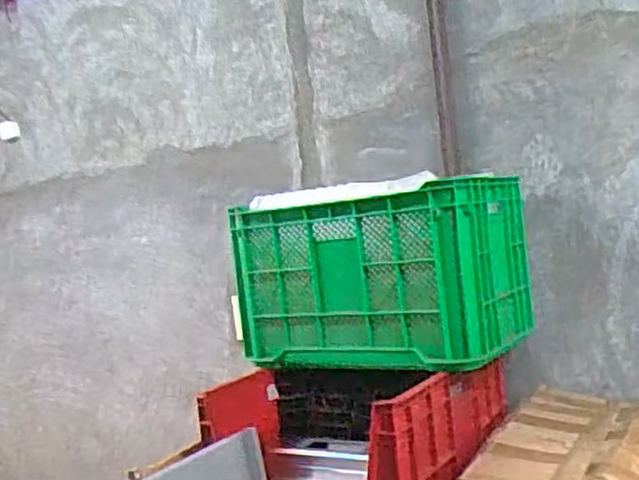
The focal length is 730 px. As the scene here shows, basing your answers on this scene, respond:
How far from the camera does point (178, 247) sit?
84.58 inches

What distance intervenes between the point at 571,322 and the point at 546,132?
0.402 meters

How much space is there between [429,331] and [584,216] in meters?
0.478

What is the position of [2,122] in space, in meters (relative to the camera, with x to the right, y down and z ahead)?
(-1.062, -0.394, 2.483)

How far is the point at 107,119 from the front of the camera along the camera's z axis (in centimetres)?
226.3

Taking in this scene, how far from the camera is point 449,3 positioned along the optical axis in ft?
5.307

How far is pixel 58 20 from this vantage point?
2.372 m

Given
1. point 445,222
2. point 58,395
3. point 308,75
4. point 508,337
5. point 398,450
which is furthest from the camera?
point 58,395

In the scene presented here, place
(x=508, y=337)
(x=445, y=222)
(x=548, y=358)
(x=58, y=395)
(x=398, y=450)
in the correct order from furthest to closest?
(x=58, y=395), (x=548, y=358), (x=508, y=337), (x=445, y=222), (x=398, y=450)

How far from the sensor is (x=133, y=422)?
228.4 centimetres

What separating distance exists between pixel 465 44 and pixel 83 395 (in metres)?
1.595

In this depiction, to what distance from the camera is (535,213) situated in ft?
5.025

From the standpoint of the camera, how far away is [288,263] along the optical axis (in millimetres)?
1406

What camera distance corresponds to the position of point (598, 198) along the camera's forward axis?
1.474 m

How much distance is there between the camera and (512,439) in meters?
1.195

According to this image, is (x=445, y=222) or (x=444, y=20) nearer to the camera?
(x=445, y=222)

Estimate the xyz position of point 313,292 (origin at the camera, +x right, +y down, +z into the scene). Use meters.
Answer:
(-0.011, 0.098, 1.364)

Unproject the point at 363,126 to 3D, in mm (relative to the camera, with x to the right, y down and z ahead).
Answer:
(105, -273, 1749)

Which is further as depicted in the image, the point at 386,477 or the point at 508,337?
the point at 508,337

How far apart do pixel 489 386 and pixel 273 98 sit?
0.932 metres

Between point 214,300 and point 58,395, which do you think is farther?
point 58,395

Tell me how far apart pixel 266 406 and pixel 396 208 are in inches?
17.67

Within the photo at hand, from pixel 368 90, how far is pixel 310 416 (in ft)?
2.708
